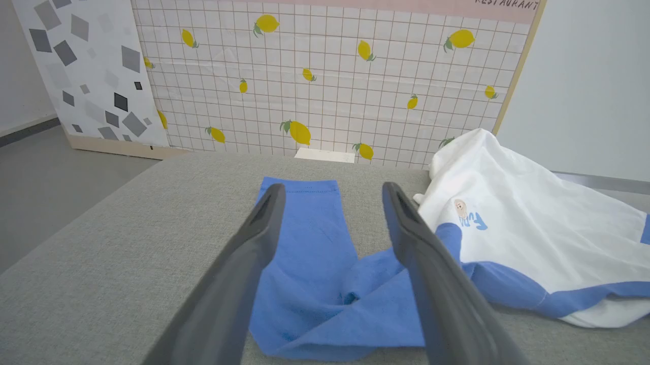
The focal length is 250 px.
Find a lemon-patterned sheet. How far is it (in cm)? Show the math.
Pixel: (368, 82)
Endpoints: (152, 84), (510, 84)
Span in pixels = 510 - 152 = 358 px
Physical span ~ 125.5 cm
Depth = focal length * physical span / span in pixels = 250 * 125.5 / 358 = 87.6 cm
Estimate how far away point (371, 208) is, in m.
0.317
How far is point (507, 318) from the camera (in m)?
0.197
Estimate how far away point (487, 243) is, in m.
0.266
